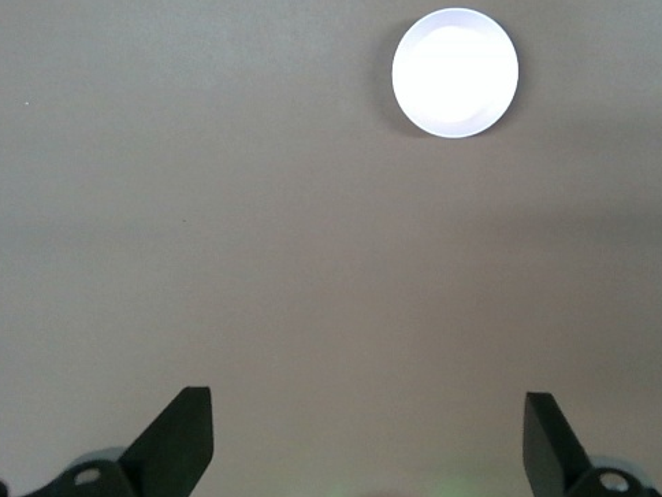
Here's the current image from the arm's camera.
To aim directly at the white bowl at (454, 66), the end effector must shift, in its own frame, up.
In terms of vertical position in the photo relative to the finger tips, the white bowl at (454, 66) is further up.
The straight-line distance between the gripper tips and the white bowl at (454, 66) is 17.3 in.
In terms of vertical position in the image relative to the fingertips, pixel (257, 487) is further down.
